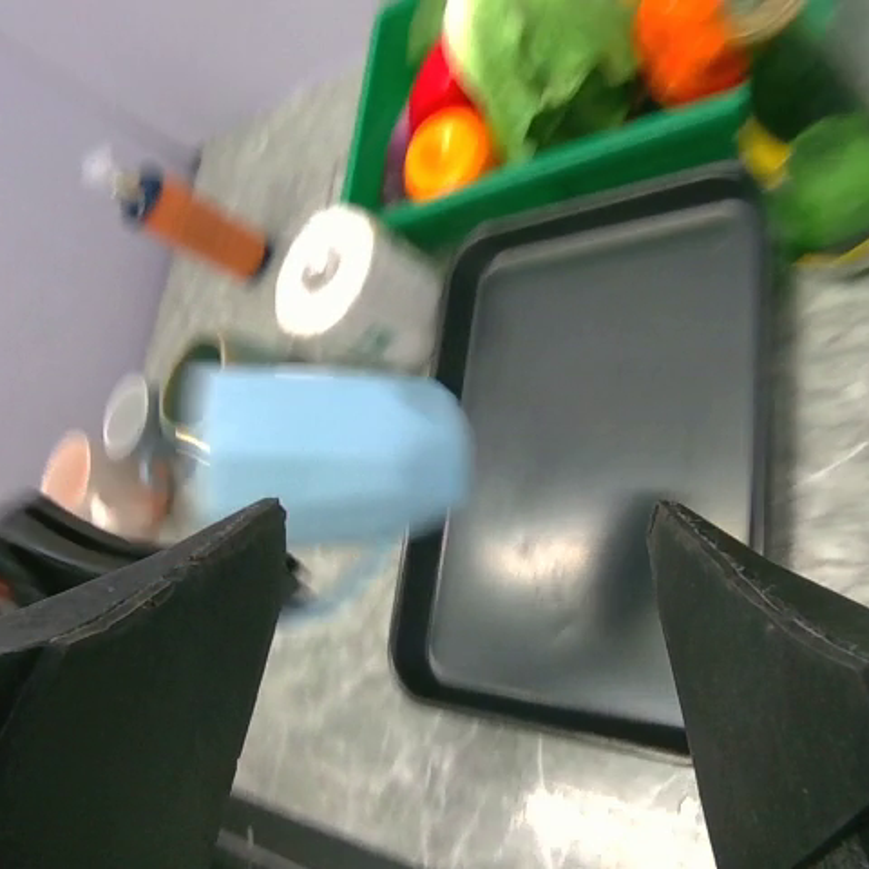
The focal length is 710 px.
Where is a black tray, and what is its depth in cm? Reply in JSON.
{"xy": [605, 324], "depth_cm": 47.6}
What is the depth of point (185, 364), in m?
0.620
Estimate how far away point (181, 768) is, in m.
0.101
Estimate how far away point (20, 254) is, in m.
0.765
